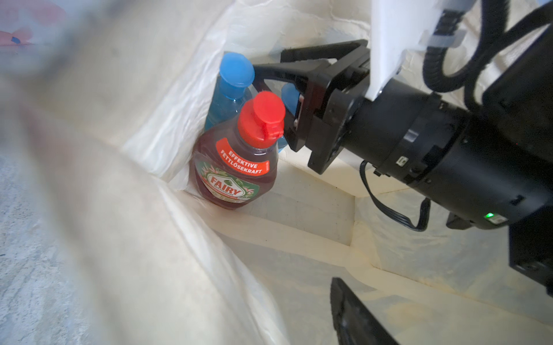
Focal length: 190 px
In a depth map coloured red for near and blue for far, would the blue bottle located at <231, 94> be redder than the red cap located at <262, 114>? no
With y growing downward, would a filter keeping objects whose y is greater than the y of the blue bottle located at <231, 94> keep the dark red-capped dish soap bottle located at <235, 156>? yes
